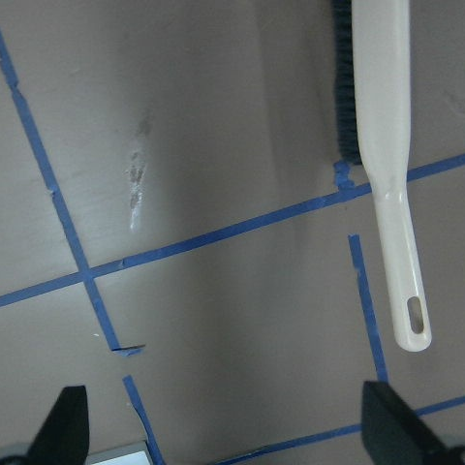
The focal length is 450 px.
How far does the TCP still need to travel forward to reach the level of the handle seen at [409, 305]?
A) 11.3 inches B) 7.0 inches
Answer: B
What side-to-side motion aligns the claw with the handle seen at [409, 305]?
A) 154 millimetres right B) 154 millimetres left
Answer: A
